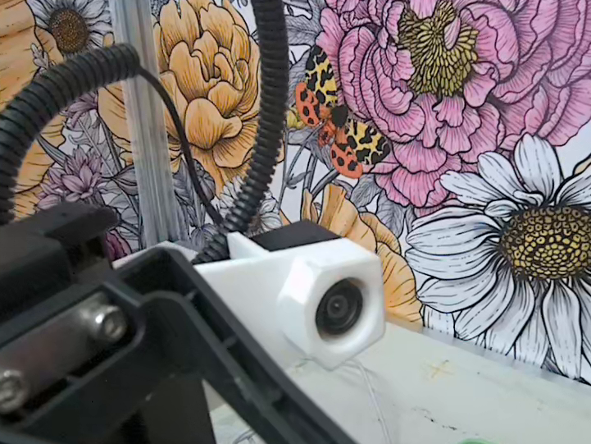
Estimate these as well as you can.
[INFO] the spot at column 515, row 395 depth estimate: 53.0 cm
[INFO] range to the spot at column 368, row 192: 70.3 cm
[INFO] direct distance the spot at column 515, row 395–the spot at column 518, row 250: 14.8 cm
[INFO] the spot at column 397, row 132 range from camera: 65.6 cm
